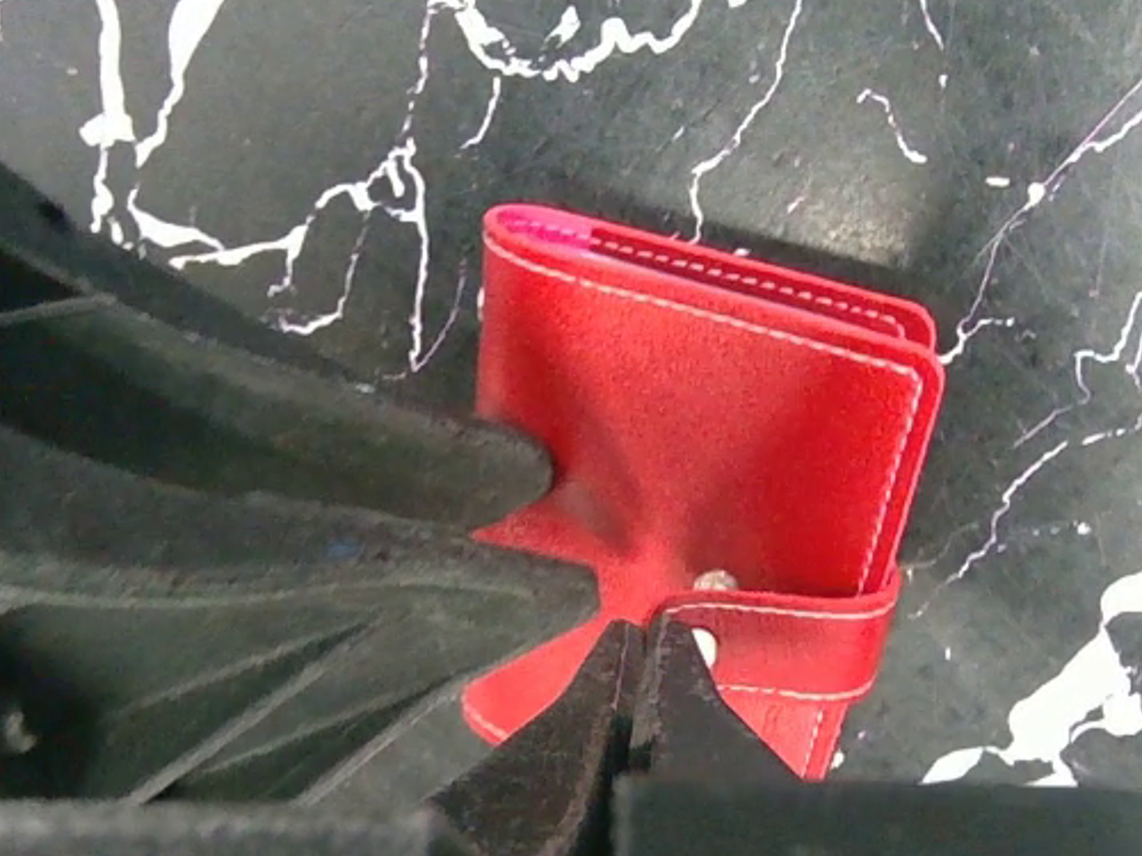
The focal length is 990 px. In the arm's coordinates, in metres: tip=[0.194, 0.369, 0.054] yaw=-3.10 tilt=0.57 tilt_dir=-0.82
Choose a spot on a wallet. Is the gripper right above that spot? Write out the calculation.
Wallet: at (725, 386)
Going straight down, the gripper lands at: (703, 567)
Gap right in the picture ≈ 0.003 m
Gap up in the picture ≈ 0.033 m
Picture right, in the arm's axes = (cos(yaw), sin(yaw)) = (cos(-3.10), sin(-3.10)) = (-0.999, -0.042)
Picture up, in the arm's axes = (-sin(yaw), cos(yaw)) = (0.042, -0.999)
Move = gap right · picture right + gap up · picture up = 0.003 · (-0.999, -0.042) + 0.033 · (0.042, -0.999) = (-0.002, -0.033) m
Target = tip + move = (0.194, 0.369) + (-0.002, -0.033) = (0.192, 0.336) m
Length of the move = √((-0.002)² + (-0.033)²) = 0.033 m
Lined up (within 0.02 m)? 0.033 ≥ 0.02, so no
